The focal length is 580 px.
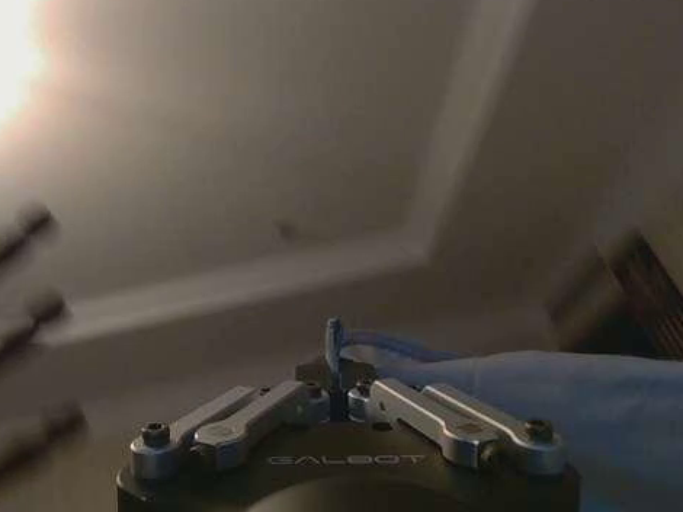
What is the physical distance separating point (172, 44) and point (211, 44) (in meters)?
0.115

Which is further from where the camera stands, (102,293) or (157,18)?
(102,293)

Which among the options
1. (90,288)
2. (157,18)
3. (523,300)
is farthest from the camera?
(523,300)

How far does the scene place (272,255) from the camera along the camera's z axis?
9.226 ft

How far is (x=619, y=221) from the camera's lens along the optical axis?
3076mm

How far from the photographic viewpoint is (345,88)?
1991 mm

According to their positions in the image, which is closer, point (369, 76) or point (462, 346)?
point (369, 76)

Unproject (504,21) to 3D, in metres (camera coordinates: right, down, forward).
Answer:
(0.521, -0.752, 1.855)

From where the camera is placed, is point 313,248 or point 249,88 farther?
point 313,248

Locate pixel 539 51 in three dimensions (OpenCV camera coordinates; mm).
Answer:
(664, -688, 1960)

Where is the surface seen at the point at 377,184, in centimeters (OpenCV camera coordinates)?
(15.5, -32.0, 256.3)

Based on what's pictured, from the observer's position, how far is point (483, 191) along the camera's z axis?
8.684ft

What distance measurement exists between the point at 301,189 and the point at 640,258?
1773 millimetres

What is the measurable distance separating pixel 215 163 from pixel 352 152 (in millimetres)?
554

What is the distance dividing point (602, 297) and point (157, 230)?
2.486 meters

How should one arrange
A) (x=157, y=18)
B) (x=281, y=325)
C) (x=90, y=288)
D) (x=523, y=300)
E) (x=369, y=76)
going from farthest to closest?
(x=523, y=300) → (x=281, y=325) → (x=90, y=288) → (x=369, y=76) → (x=157, y=18)

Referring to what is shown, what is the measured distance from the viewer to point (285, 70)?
1.835 m

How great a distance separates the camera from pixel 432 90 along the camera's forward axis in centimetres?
214.2

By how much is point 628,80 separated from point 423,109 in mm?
789

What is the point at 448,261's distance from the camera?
3.168 metres

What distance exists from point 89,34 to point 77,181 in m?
0.624

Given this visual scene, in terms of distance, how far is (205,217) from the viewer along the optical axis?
237.2cm

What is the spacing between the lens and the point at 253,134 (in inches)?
80.31
